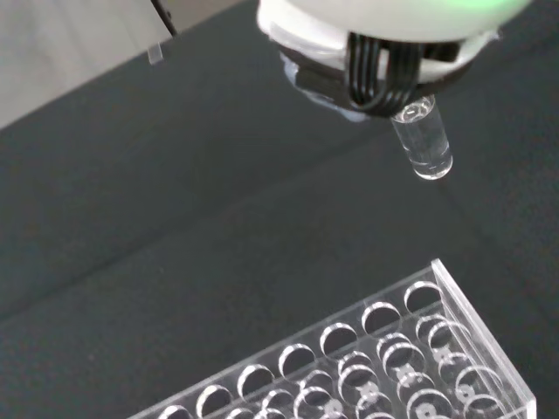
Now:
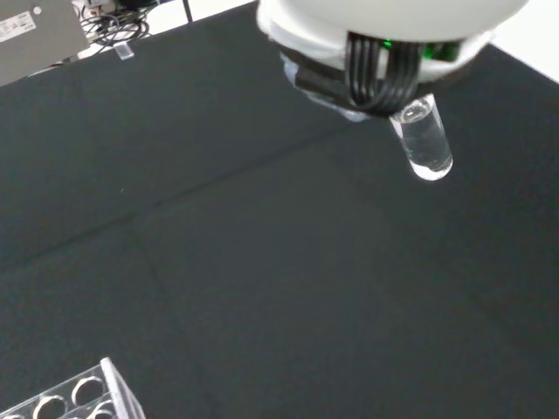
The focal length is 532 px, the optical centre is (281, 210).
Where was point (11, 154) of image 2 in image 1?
[251, 73]
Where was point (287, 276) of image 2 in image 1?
out of view
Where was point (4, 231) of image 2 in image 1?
[259, 148]
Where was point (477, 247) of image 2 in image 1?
out of view
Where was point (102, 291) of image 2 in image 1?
[378, 202]
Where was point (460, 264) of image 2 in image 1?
out of view
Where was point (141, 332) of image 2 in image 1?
[436, 244]
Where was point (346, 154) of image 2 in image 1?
out of view
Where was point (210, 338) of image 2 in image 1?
[529, 250]
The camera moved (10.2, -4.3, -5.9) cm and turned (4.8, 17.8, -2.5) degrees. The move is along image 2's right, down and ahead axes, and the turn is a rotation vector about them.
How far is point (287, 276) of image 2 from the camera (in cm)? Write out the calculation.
Same point in image 1: out of view, so can't triangulate
Depth ≈ 46.7 cm
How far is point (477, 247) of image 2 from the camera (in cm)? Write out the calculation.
Same point in image 1: out of view, so can't triangulate
Depth ≈ 47.1 cm
